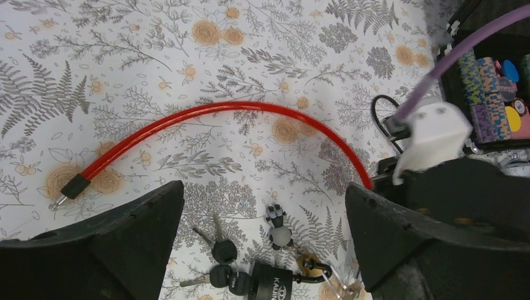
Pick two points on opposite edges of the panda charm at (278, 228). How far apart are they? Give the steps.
Physical size ≈ 5.6 cm
Opposite edges: (272, 205), (283, 246)
Size in the image = √((283 − 272)² + (246 − 205)²) = 42 px
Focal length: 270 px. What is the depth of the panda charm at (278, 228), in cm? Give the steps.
Distance = focal length × physical size ÷ size in the image = 270 × 5.6 ÷ 42 = 36.0 cm
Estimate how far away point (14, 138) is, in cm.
29.9
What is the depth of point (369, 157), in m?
0.431
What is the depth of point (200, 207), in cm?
34.3
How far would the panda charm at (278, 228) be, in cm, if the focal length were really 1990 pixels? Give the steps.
Distance = focal length × physical size ÷ size in the image = 1990 × 5.6 ÷ 42 = 265.3 cm
